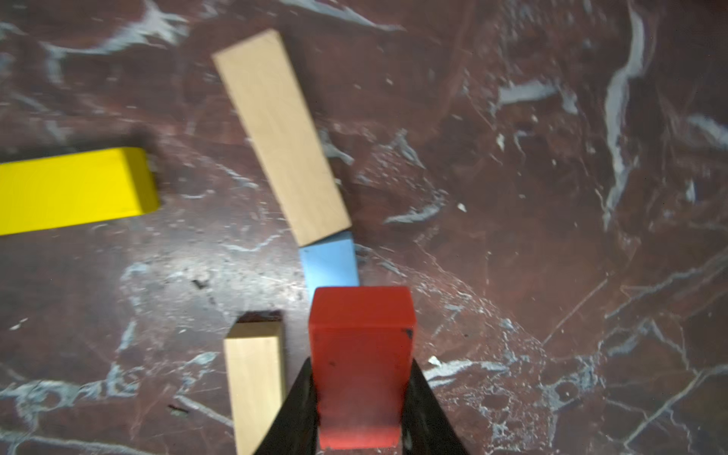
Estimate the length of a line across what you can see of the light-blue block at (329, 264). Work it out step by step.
Physical span ≈ 2.9 cm
Edge pixels: (303, 273), (355, 257)
Apparent span = √((355 - 303)² + (273 - 257)²) = 54 px
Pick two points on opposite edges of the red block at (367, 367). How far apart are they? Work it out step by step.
Physical span ≈ 2.9 cm
Edge pixels: (312, 367), (410, 367)
Apparent span = 410 - 312 = 98 px
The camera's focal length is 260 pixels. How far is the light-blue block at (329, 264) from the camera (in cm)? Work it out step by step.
Distance from the camera = focal length × physical span / apparent span = 260 × 2.9 / 54 = 14.0 cm
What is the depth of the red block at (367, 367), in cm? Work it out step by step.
Distance from the camera = focal length × physical span / apparent span = 260 × 2.9 / 98 = 7.7 cm
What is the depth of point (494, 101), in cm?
14.1
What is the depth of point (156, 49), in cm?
12.1
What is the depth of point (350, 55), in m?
0.129
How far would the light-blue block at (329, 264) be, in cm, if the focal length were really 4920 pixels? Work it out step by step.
Distance from the camera = focal length × physical span / apparent span = 4920 × 2.9 / 54 = 264.2 cm
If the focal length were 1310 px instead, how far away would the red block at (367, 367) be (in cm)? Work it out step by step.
Distance from the camera = focal length × physical span / apparent span = 1310 × 2.9 / 98 = 38.8 cm
